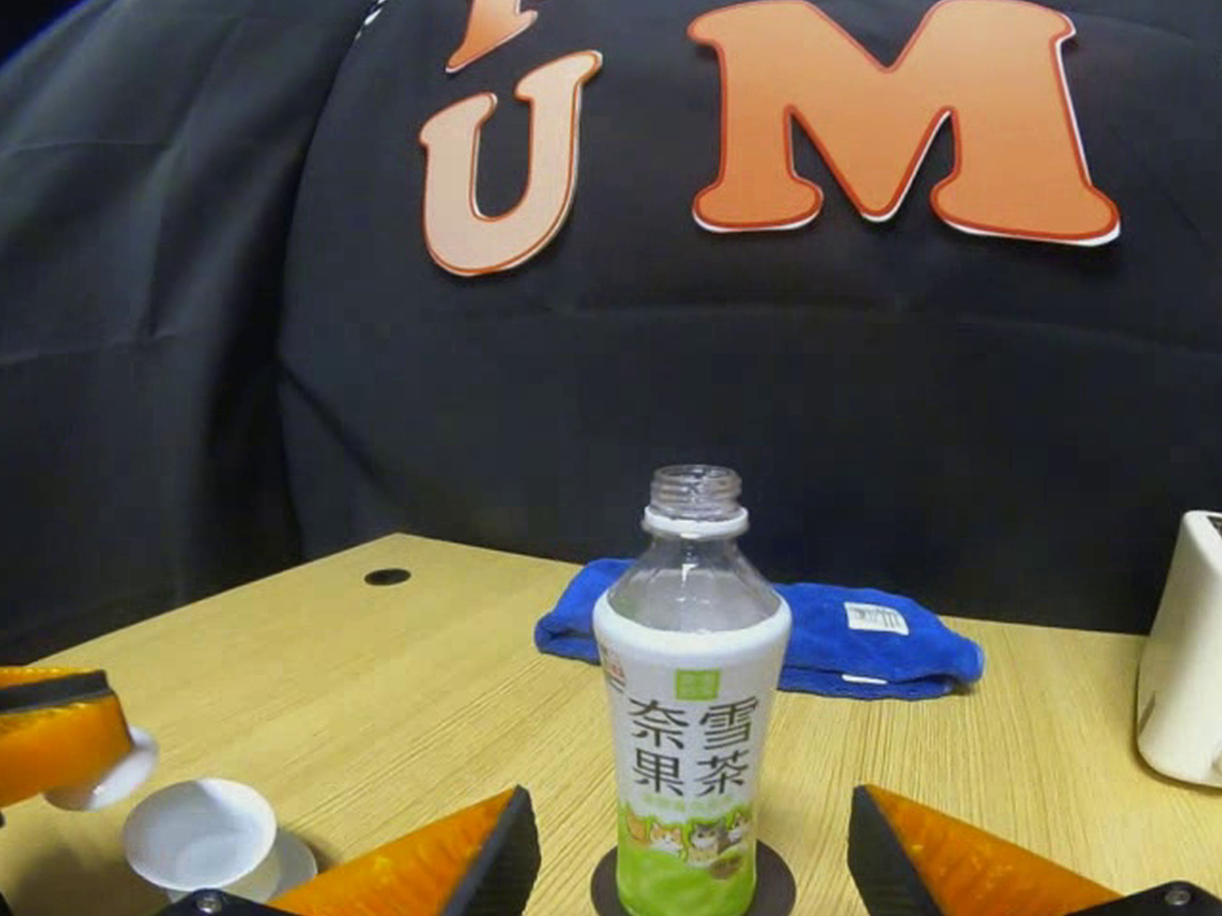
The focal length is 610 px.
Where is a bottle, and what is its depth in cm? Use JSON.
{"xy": [693, 614], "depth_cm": 14.8}
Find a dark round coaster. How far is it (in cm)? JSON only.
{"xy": [769, 907], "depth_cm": 20.5}
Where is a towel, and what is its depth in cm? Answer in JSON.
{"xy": [872, 649], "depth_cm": 38.0}
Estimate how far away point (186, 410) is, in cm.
59.8
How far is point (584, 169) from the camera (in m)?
0.47
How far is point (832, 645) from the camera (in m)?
0.38
